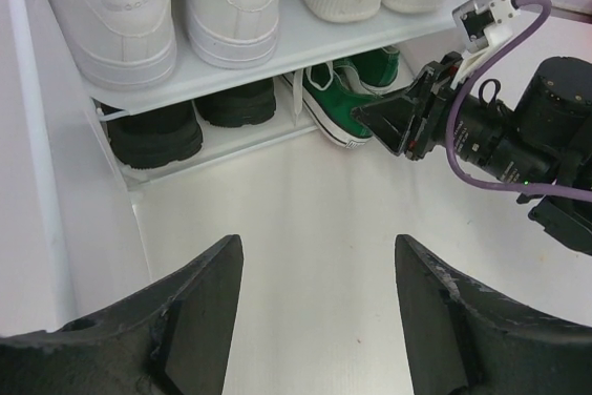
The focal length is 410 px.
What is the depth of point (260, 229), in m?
0.46
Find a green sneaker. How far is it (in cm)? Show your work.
Position in the image: (371, 70)
Edge pixels: (347, 80), (398, 66)
Size in pixels = √((398 - 347)² + (80 - 66)²) = 53 px
True size ≈ 6.4 cm
Depth = focal length × true size / size in pixels = 410 × 6.4 / 53 = 49.5 cm
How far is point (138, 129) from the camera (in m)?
0.38
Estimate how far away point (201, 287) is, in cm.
9.8
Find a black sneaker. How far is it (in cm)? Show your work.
Position in the image: (247, 104)
Edge pixels: (202, 116), (274, 98)
Size in pixels = √((274 - 202)² + (116 - 98)²) = 74 px
True size ≈ 8.3 cm
Depth = focal length × true size / size in pixels = 410 × 8.3 / 74 = 46.0 cm
